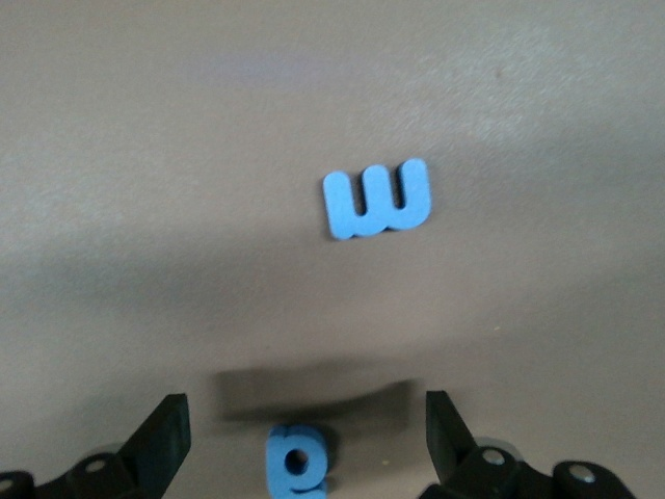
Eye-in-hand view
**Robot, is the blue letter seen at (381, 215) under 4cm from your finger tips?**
no

